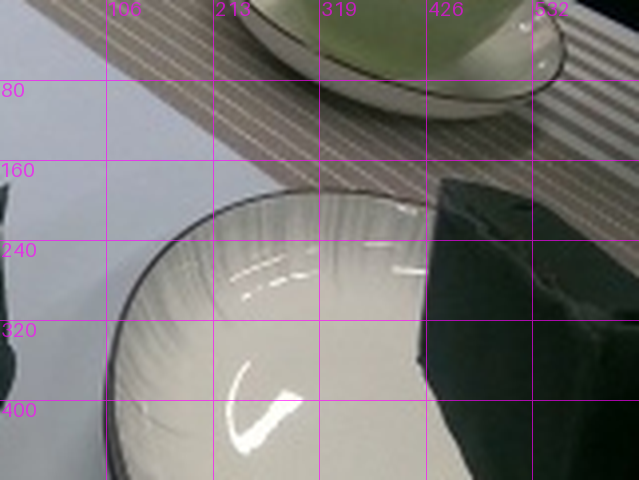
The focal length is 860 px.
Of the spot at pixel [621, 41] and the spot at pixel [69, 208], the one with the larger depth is the spot at pixel [621, 41].
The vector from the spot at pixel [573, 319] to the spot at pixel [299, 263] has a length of 214 mm.
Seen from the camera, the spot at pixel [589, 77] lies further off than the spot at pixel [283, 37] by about 125 mm.
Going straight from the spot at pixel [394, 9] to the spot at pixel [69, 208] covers 164 mm.
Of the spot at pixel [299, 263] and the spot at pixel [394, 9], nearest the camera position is the spot at pixel [299, 263].
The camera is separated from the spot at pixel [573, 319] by 83 mm.
